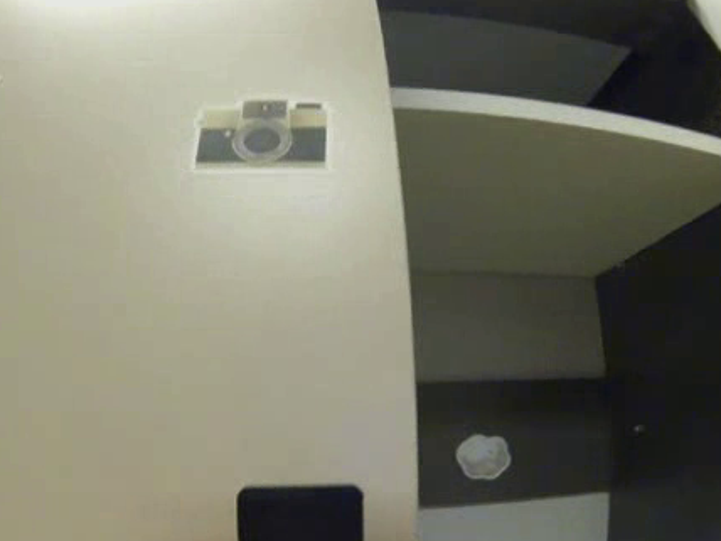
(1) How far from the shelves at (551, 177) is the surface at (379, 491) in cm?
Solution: About 24.5 cm, straight-line.
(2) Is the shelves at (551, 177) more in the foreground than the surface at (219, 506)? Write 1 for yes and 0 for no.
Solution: 0
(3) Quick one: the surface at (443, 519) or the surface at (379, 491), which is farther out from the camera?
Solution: The surface at (443, 519) is the farther one.
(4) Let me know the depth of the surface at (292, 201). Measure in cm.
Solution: It's roughly 17.1 cm from the lens.
